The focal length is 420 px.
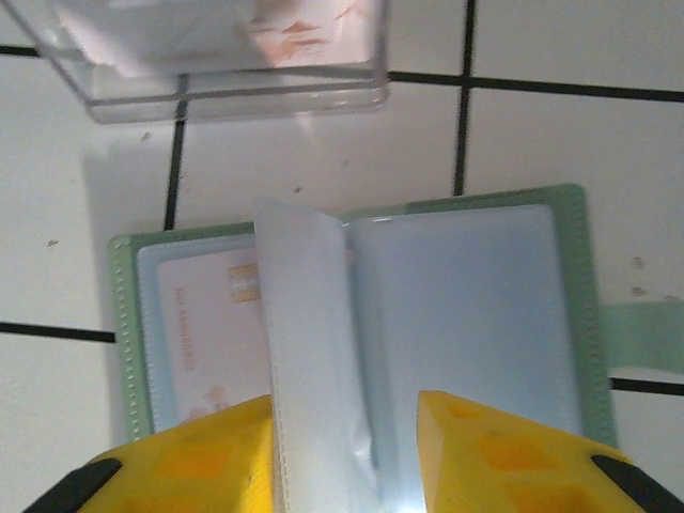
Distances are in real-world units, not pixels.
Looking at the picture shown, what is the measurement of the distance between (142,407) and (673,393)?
17.6 centimetres

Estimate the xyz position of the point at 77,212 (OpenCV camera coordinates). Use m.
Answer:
(-0.094, -0.017, 0.149)

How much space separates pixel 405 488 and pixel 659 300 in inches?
4.17

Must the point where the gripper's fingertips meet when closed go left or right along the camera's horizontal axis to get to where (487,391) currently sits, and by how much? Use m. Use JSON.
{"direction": "right", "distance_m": 0.044}

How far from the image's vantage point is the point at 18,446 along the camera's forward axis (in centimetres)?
14.6

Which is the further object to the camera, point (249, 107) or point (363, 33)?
point (249, 107)

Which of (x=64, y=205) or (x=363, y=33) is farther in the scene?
(x=64, y=205)

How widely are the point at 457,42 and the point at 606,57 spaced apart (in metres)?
0.052

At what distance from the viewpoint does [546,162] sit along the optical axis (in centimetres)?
14.5

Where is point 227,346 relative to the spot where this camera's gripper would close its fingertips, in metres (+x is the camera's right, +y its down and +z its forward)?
(-0.039, -0.007, 0.042)

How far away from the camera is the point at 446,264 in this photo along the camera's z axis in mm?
136

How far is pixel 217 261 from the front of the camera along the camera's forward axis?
13.8 centimetres

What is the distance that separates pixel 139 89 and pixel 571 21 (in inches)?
5.94

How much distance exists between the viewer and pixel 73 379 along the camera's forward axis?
147mm

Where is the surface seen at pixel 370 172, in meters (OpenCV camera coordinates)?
(0.010, -0.031, 0.147)

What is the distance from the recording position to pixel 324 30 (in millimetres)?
126

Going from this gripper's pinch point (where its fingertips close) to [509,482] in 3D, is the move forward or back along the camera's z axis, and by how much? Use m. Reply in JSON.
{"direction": "back", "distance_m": 0.036}

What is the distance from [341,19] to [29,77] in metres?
0.117

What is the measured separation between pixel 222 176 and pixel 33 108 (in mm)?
75

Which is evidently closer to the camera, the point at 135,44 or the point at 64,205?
the point at 135,44

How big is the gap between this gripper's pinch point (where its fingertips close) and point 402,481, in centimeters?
5.4

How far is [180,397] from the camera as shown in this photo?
13.5 cm

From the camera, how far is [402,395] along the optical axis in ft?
0.433

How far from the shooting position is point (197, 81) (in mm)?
139

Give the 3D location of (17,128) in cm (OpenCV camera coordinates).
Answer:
(-11.7, -4.8, 15.1)
